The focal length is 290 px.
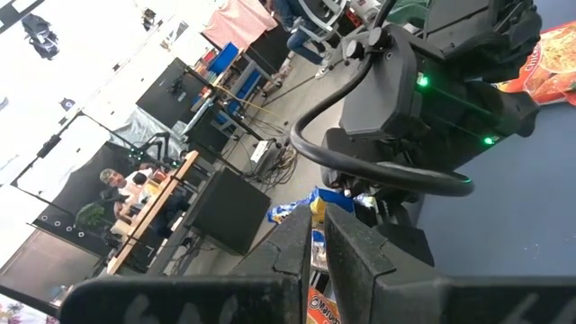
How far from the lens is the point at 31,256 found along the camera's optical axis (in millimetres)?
4048

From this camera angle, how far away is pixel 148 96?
316.6 centimetres

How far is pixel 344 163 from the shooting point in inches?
5.14

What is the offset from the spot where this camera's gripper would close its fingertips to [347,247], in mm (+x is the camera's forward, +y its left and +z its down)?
(-36, -4, 2)

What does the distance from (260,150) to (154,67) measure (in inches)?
90.29

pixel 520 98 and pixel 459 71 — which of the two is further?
pixel 520 98

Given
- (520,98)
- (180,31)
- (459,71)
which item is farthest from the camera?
(180,31)

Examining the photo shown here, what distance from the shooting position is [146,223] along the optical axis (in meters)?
2.585

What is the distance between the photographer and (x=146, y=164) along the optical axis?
3174 mm

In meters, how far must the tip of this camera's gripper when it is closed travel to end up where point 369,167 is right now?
0.036

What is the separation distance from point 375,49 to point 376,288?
0.177 metres

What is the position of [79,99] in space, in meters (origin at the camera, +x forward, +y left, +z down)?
(3.785, 2.765, -0.857)

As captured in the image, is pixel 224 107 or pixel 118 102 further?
pixel 118 102

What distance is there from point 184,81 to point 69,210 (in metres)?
1.909

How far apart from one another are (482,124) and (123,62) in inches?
190.20

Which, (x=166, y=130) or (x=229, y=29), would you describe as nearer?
(x=166, y=130)

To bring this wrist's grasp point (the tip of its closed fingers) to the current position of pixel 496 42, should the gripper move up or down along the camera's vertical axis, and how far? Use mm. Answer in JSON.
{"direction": "up", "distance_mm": 100}

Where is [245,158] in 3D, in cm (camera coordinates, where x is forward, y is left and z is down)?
(395.8, 61.4, -8.1)

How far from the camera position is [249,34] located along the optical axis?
5026mm

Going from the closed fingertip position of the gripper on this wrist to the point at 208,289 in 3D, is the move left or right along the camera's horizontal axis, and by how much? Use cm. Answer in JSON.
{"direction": "left", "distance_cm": 2.0}

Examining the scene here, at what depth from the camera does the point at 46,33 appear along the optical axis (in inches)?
137.78

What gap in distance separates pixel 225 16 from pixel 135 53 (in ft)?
5.451

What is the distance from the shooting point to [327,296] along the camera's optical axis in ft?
1.378

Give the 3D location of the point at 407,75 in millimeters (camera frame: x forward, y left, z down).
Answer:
(178, -71, -55)

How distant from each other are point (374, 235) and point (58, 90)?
4.750 meters

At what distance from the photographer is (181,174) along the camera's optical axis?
273.0 centimetres

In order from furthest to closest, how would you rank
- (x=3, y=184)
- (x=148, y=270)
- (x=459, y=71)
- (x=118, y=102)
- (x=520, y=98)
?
(x=118, y=102), (x=3, y=184), (x=148, y=270), (x=520, y=98), (x=459, y=71)
